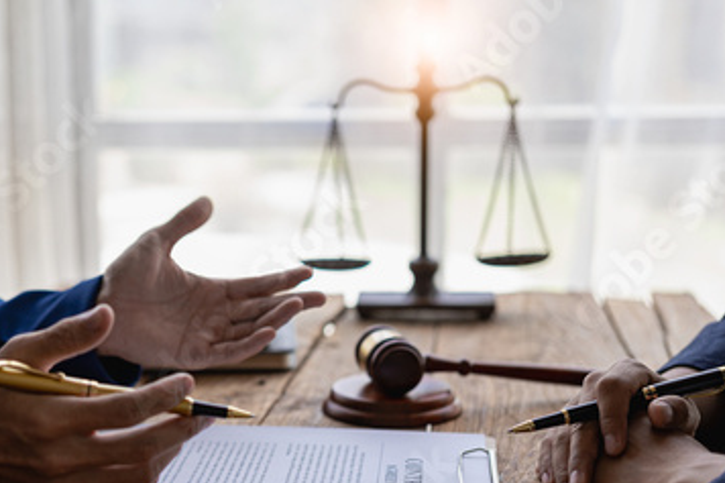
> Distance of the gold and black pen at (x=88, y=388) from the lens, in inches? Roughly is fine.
Roughly 34 inches
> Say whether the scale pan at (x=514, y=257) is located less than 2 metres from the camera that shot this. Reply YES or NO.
YES
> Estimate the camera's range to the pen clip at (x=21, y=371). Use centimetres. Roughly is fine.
Roughly 86 centimetres
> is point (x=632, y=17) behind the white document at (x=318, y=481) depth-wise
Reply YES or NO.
YES
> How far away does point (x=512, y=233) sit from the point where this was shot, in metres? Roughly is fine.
Roughly 2.05 metres
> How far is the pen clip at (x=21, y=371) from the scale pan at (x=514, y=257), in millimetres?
Roughly 722 millimetres
